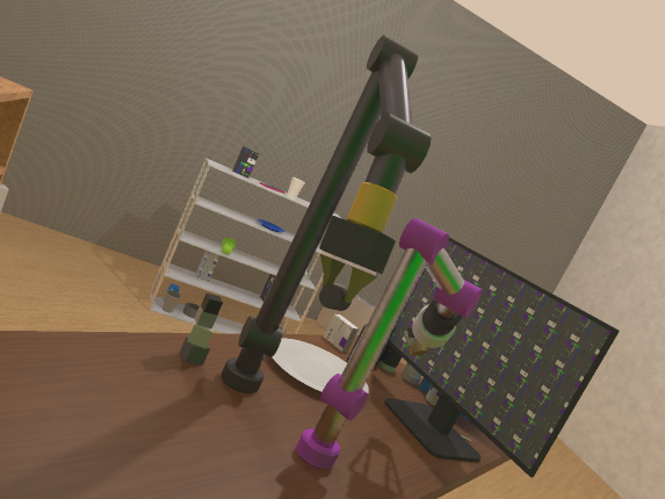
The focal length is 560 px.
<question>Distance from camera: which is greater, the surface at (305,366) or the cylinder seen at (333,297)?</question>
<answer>the surface at (305,366)</answer>
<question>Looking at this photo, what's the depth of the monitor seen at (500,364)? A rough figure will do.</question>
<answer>1217 millimeters</answer>
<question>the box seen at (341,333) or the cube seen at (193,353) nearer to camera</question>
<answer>the cube</answer>
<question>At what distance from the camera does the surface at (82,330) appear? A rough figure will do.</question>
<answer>2590 millimeters</answer>
